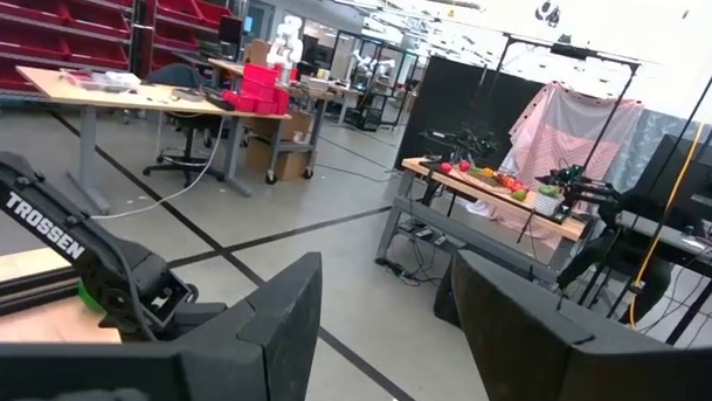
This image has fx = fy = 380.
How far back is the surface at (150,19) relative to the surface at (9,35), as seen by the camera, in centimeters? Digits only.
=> 82
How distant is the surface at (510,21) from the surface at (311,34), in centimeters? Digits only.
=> 241
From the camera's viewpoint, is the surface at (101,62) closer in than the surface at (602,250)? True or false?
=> False
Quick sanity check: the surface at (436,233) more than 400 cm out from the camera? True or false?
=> False
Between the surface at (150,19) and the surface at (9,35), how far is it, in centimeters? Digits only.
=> 125
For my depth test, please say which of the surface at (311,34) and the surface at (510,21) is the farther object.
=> surface at (311,34)
